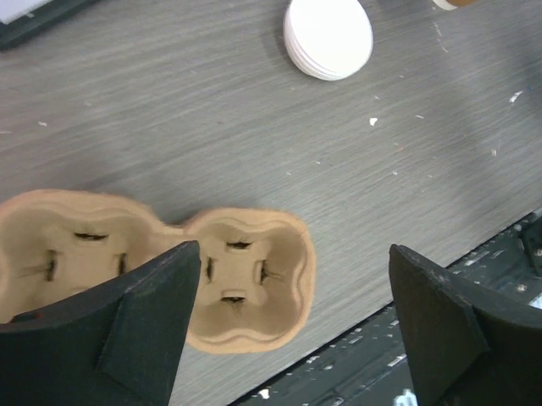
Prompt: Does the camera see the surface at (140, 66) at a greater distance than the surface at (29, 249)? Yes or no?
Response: yes

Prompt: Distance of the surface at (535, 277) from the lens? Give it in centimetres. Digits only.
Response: 46.1

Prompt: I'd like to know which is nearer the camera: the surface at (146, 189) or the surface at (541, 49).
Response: surface at (146, 189)

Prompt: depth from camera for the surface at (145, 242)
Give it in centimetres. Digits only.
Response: 25.6

